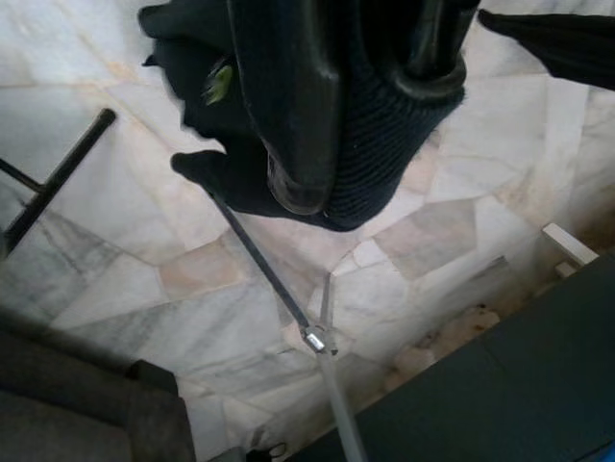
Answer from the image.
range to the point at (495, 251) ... 47.5 in
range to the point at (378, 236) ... 40.1 in
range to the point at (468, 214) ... 41.9 in
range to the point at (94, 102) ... 25.3 in
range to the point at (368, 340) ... 51.0 in
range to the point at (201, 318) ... 39.8 in
